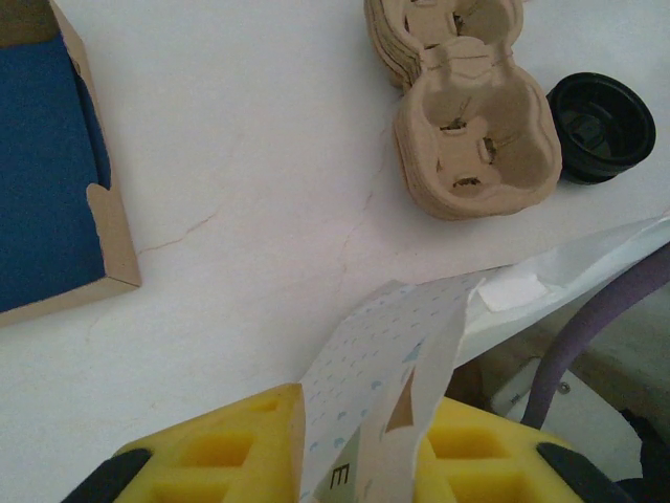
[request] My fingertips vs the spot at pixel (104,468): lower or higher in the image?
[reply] higher
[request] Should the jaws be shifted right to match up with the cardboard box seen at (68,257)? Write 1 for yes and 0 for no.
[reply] 0
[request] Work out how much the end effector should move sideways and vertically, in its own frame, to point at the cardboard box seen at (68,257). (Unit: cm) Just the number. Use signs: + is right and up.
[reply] [-19.1, -5.7]
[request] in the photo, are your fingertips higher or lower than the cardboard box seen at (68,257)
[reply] lower
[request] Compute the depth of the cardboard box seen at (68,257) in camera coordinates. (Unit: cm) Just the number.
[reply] 28.8
